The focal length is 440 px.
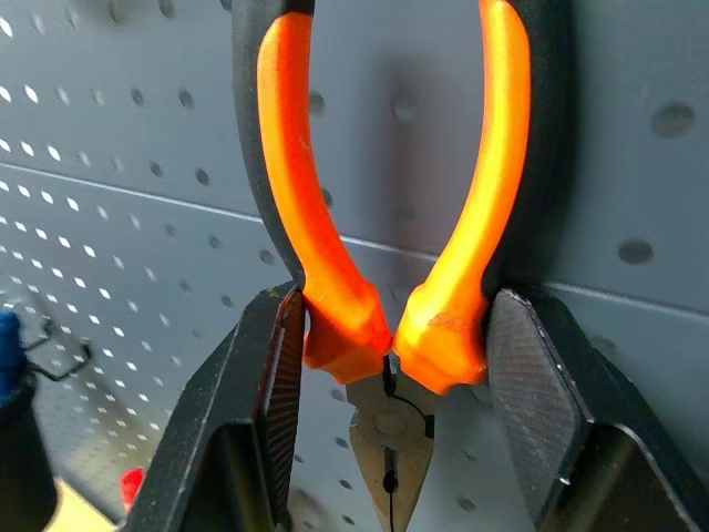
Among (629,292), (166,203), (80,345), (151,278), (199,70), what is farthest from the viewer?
(80,345)

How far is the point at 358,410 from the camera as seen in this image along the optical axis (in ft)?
0.352

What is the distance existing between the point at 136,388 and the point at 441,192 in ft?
0.741

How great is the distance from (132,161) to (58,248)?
9.8 centimetres

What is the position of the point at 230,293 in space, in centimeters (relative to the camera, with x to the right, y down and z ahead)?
(-4.5, 1.1, 16.4)

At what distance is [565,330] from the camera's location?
0.232 feet

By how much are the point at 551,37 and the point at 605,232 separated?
0.141 ft

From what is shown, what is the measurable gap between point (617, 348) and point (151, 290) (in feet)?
0.581

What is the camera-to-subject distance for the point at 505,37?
0.069m

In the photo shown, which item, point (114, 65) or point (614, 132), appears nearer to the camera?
point (614, 132)

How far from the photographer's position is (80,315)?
0.245 metres

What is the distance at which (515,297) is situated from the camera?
3.15 inches

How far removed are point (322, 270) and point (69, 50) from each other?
13.7cm

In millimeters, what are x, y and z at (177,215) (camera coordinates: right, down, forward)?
(-64, -18, 160)

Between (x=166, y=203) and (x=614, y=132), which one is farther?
(x=166, y=203)

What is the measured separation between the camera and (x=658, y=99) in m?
0.077

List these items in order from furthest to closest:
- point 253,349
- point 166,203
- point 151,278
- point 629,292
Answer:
point 151,278 → point 166,203 → point 629,292 → point 253,349

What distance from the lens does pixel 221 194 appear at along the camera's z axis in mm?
144

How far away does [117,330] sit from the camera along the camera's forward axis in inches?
9.07

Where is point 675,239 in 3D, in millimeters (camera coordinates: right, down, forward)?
(64, -5, 86)

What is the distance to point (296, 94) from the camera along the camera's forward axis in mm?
72

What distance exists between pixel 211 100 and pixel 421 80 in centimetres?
6.6

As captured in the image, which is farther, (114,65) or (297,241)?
(114,65)
